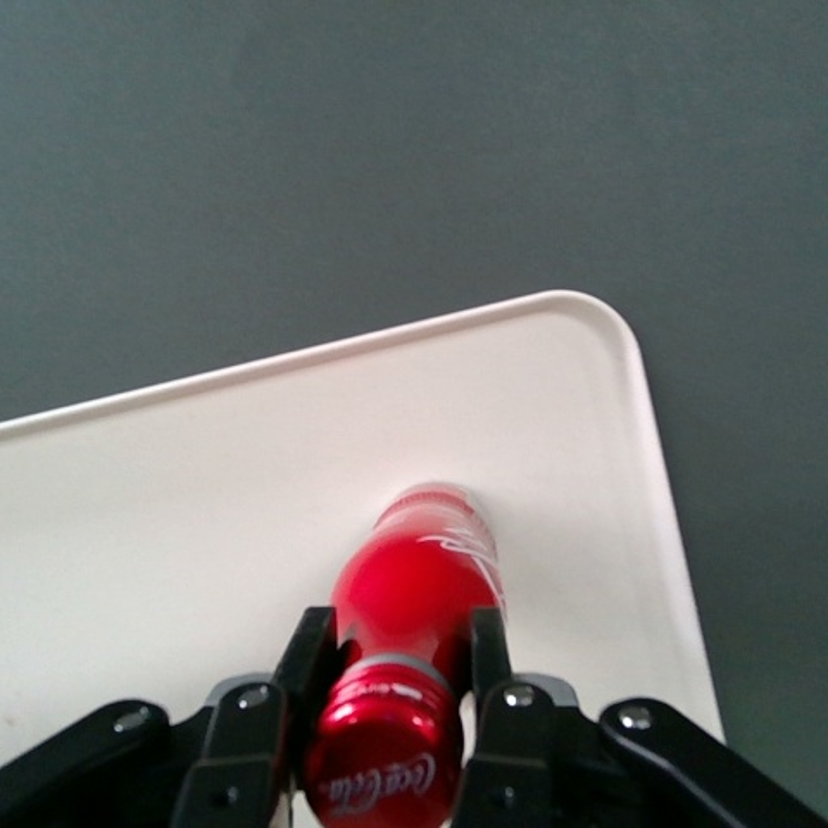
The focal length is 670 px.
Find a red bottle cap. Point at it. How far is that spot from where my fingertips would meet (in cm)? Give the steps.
Where the fingertips would meet: pixel (394, 643), depth: about 15.5 cm
Red bottle cap: pixel (383, 759), depth: about 11.1 cm
Ahead = object depth - fingertip depth = 11.1 - 15.5 = -4.4 cm
Right of the fingertips: about 0.1 cm
Down from the fingertips: about 0.5 cm
Distance = sqrt(ahead^2 + right^2 + down^2) = sqrt((-4.4)^2 + 0.1^2 + 0.5^2) = 4.4 cm
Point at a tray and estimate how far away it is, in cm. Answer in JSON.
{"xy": [85, 556], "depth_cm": 29.6}
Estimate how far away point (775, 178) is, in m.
0.298
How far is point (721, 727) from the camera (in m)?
0.311
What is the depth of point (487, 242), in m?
0.296
